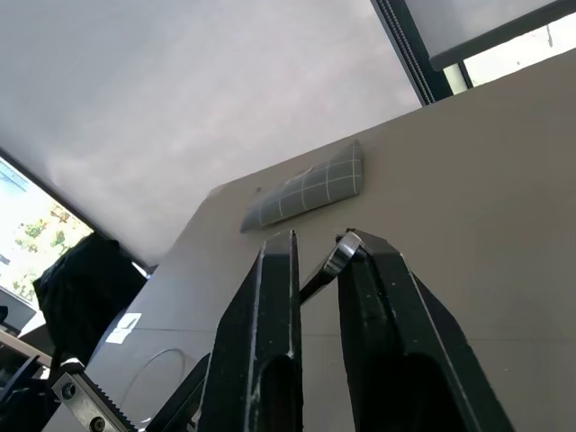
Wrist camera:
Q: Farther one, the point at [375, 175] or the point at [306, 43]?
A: the point at [306, 43]
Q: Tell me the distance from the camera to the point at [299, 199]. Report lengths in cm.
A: approx. 52.6 cm
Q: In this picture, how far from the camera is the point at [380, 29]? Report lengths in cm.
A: approx. 69.0 cm
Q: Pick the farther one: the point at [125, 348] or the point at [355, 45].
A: the point at [355, 45]
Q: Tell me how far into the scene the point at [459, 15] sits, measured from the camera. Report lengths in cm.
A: approx. 61.2 cm
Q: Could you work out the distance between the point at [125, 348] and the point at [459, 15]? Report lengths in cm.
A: approx. 81.8 cm
